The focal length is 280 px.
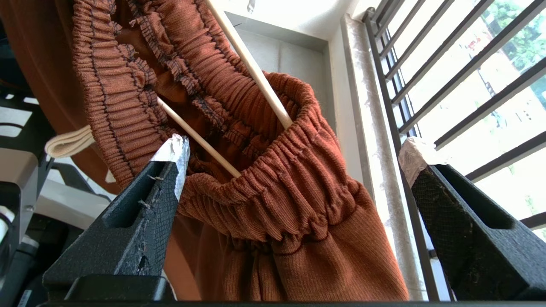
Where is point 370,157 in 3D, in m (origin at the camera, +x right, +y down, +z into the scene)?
(0.297, 0.009, 0.861)

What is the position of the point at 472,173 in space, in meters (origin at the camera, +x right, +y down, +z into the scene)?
(0.450, 0.044, 0.623)

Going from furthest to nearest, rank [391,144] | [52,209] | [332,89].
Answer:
1. [332,89]
2. [391,144]
3. [52,209]

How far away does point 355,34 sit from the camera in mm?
1209

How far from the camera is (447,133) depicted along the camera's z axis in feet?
2.370

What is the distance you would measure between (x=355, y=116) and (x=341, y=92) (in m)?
0.251

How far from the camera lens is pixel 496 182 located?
0.598 meters

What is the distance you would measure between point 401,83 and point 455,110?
0.272 meters

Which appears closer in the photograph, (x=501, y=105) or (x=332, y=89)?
(x=501, y=105)

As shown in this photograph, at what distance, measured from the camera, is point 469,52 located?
2.383 ft

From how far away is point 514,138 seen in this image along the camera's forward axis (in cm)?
58.1

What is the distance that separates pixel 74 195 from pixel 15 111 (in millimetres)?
232

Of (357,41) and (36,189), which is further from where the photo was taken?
(357,41)

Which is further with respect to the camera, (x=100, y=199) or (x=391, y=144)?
(x=391, y=144)

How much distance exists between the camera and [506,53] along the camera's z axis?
0.622 meters

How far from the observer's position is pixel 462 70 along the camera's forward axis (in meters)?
0.698

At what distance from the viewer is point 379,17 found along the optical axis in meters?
1.182

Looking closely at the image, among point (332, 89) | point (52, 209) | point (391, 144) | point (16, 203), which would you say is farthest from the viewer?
point (332, 89)

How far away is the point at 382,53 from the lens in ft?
3.499

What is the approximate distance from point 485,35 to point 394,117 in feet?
1.038

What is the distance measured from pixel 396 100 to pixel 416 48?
0.202m

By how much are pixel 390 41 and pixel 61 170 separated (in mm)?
1133

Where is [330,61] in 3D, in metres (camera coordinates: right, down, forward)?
(0.287, -0.474, 1.413)
